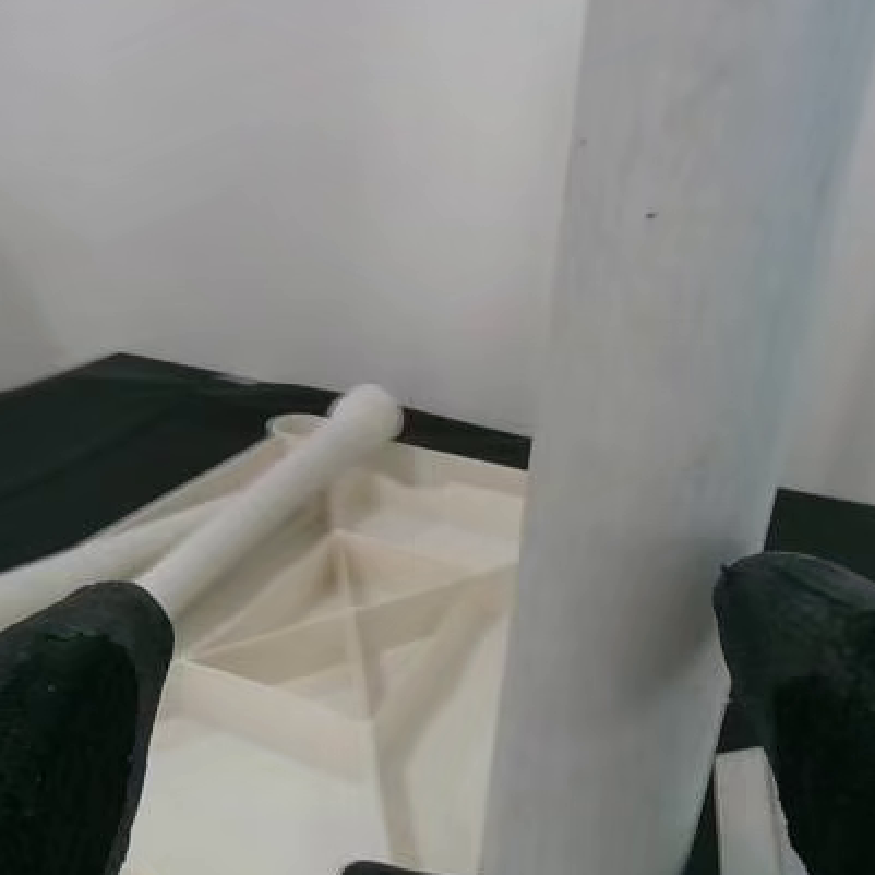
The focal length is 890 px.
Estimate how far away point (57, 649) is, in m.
0.078
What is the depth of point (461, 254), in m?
0.796
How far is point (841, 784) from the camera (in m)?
0.075
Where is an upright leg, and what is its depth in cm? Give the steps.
Location: (662, 415)
Edge pixels: (528, 482), (768, 513)
Size in pixels = √((768 − 528)² + (513 − 482)²) = 242 px
Actual size ≈ 2.8 cm
Distance from the camera = focal length × actual size ÷ size in pixels = 890 × 2.8 ÷ 242 = 10.3 cm
